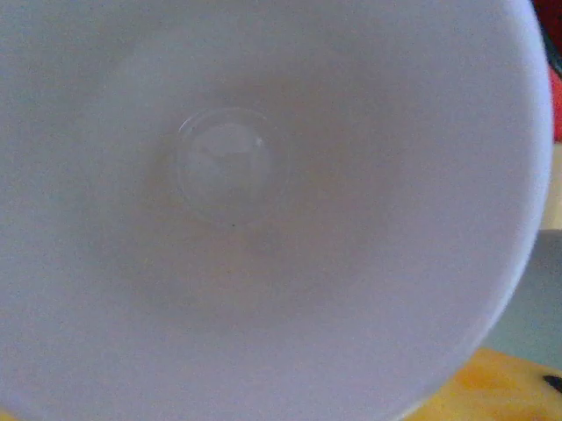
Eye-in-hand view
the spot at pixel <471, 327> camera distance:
2 inches
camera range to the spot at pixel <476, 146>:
2 inches
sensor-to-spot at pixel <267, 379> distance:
2 inches
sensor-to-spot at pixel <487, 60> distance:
2 inches
